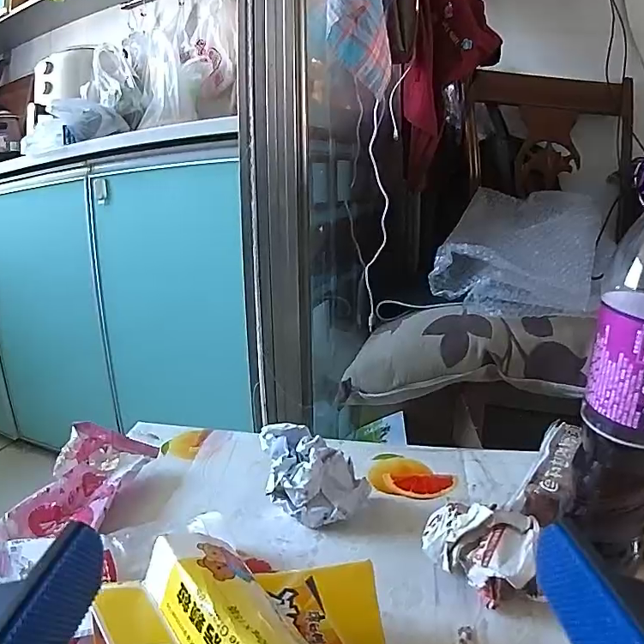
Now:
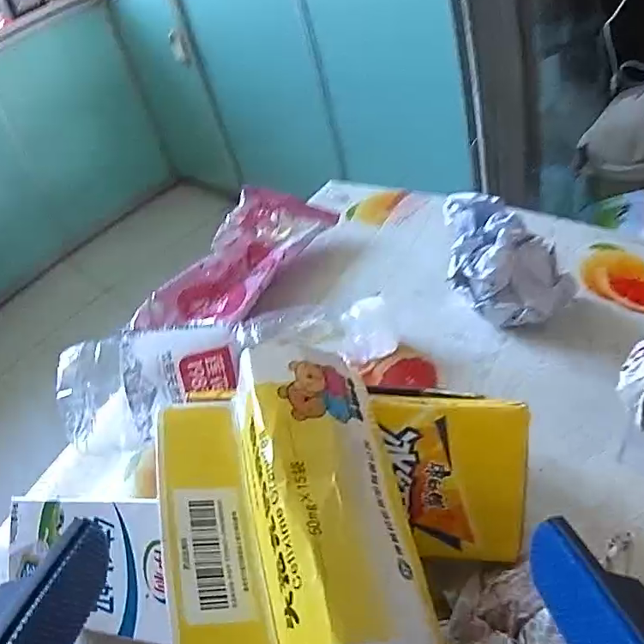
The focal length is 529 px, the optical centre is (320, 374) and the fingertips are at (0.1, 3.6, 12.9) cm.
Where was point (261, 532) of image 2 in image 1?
out of view
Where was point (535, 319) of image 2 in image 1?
[342, 517]
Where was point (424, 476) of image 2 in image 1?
[305, 623]
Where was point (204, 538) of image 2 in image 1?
out of view
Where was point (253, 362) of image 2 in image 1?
[170, 544]
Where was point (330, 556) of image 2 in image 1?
out of view
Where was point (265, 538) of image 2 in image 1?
out of view
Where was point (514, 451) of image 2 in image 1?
[368, 593]
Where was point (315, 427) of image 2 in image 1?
[232, 585]
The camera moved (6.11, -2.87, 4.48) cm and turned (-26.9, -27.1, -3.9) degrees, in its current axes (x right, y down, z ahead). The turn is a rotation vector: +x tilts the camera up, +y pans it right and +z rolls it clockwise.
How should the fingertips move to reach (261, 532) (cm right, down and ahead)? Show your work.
Same point in image 1: out of view, so can't triangulate
Estimated depth ≈ 15.1 cm
Right of the camera ≈ -1.8 cm
Down from the camera ≈ 4.7 cm
From the fingertips = (right, down, depth) − fingertips = (-1.8, 4.7, 15.1) − (0.1, 3.6, 12.9) = (-1.9, 1.1, 2.2) cm
Between the fingers? no
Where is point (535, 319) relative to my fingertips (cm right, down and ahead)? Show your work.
Same point in image 1: (342, 517)
Lens distortion: too large to triangulate
Estimated depth ≈ 26.8 cm
Right of the camera ≈ 11.6 cm
Down from the camera ≈ -3.0 cm
From the fingertips = (right, down, depth) − fingertips = (11.6, -3.0, 26.8) − (0.1, 3.6, 12.9) = (11.5, -6.6, 13.9) cm
Between the fingers? no
